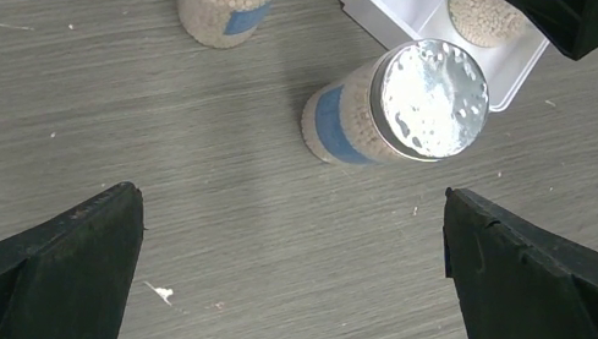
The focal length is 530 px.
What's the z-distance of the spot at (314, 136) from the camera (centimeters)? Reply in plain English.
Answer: That's 35.9 centimeters.
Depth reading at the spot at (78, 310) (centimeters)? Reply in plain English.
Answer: I'd say 10.7 centimeters.
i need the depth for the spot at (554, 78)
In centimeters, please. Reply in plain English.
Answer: I'd say 43.4 centimeters.
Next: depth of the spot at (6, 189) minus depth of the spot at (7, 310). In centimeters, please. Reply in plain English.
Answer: Roughly 25.5 centimeters farther from the camera.
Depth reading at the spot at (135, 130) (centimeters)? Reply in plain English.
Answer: Somewhere near 35.5 centimeters.
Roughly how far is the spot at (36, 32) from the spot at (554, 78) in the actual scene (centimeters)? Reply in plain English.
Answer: Roughly 39.7 centimeters in a straight line.
